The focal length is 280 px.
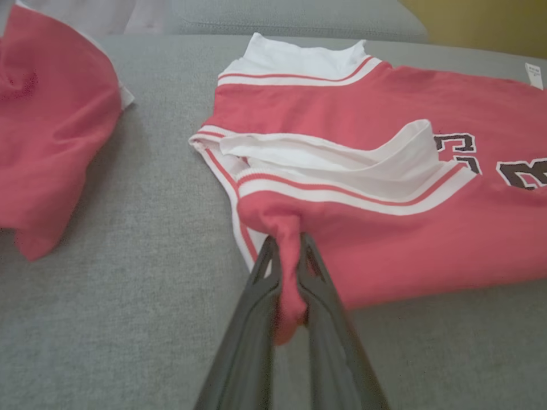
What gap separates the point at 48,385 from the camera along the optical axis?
0.118m

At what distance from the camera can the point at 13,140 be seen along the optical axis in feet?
0.535

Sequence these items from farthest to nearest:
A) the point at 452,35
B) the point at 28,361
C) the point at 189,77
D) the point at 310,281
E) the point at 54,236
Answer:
the point at 452,35 > the point at 189,77 > the point at 54,236 > the point at 28,361 > the point at 310,281

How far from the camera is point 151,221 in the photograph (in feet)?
0.547

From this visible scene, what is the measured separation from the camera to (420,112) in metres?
0.251

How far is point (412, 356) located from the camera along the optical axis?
0.454 feet

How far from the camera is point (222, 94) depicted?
0.241m

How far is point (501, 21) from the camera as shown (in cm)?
52.8

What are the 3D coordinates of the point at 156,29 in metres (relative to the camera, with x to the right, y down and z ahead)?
(-0.519, -0.786, 1.281)

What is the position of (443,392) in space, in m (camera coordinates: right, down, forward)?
(0.087, 0.097, 0.132)

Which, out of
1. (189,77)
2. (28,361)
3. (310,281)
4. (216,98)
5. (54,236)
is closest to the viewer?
(310,281)

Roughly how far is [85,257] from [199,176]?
8.0cm

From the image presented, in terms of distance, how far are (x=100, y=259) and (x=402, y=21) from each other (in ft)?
2.316

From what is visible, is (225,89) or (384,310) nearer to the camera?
(384,310)

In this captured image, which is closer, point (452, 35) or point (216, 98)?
point (216, 98)

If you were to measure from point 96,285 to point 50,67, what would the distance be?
0.424 ft

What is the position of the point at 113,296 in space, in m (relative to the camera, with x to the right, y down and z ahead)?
(-0.081, 0.046, 0.141)

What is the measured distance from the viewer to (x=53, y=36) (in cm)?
15.5

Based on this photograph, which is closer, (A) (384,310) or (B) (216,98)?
(A) (384,310)

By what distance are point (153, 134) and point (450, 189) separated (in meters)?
0.211

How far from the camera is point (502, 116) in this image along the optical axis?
265 mm

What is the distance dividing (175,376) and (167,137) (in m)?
0.159

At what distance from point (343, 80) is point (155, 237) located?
225mm
